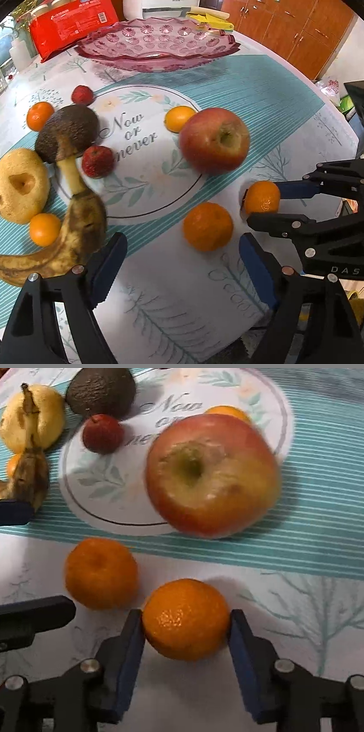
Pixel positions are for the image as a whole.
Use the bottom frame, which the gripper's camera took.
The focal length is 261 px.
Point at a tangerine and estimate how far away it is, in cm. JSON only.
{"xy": [185, 623], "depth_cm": 10.2}
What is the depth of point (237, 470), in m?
0.100
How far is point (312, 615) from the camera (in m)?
0.120
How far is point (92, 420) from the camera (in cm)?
17.6
